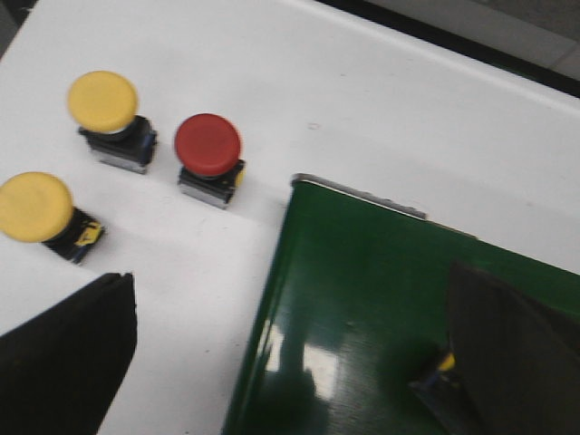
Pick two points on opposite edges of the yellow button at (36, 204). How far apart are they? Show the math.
True size ≈ 3.7 cm
Opposite edges: (36, 172), (36, 241)
Size in pixels = 241 - 172 = 69 px
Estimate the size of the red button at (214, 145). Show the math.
True size ≈ 3.6 cm
Opposite edges: (175, 145), (240, 145)
Size in pixels = 240 - 175 = 65 px
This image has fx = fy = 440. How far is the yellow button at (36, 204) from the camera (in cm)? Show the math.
Depth = focal length · true size / size in pixels = 440 · 3.7 / 69 = 23.6 cm
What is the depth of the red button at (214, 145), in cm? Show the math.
Depth = focal length · true size / size in pixels = 440 · 3.6 / 65 = 24.4 cm
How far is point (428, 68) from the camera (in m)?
0.383
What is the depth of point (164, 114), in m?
0.333
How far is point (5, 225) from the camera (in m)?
0.224
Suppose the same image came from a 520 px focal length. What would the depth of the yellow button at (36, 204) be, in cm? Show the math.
Depth = focal length · true size / size in pixels = 520 · 3.7 / 69 = 27.9 cm
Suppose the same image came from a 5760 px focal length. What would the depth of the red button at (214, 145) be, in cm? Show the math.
Depth = focal length · true size / size in pixels = 5760 · 3.6 / 65 = 319.0 cm
